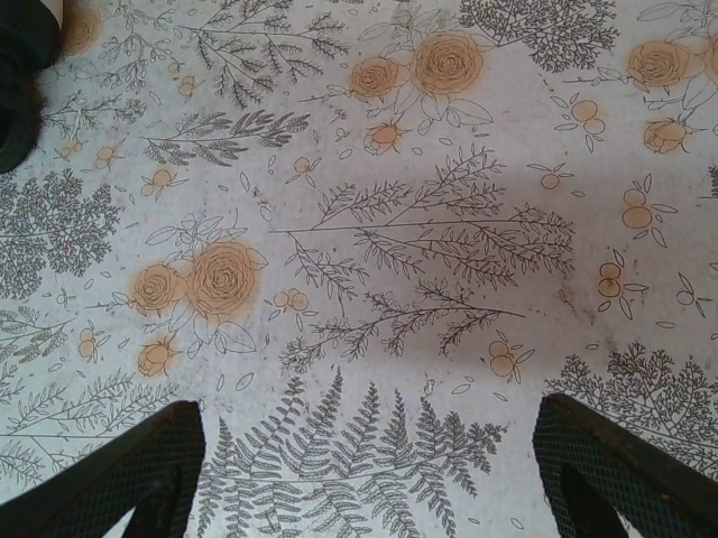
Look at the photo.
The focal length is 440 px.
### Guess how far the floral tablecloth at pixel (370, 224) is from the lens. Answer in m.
Around 0.229 m.

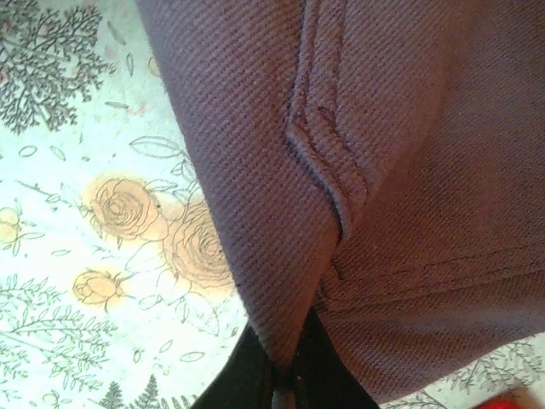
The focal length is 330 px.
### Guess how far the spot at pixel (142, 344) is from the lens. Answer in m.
Around 0.157 m.

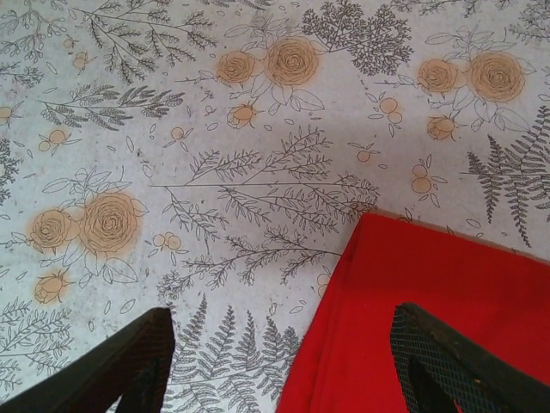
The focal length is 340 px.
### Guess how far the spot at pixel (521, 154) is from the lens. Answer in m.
Around 0.224 m.

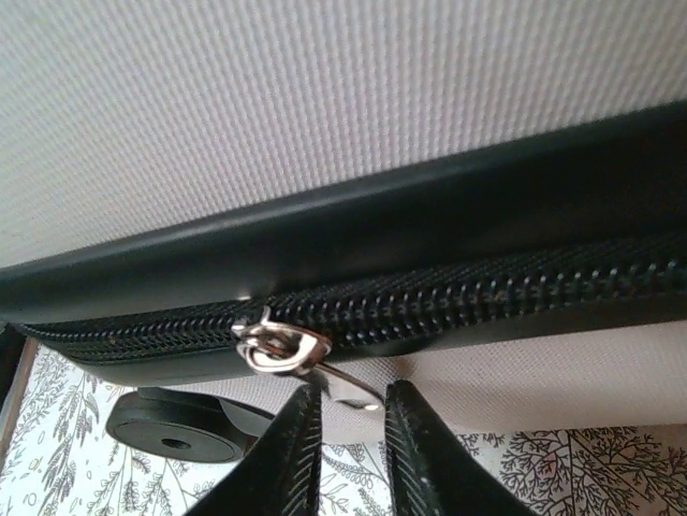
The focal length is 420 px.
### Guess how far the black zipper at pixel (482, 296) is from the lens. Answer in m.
Around 0.058 m.

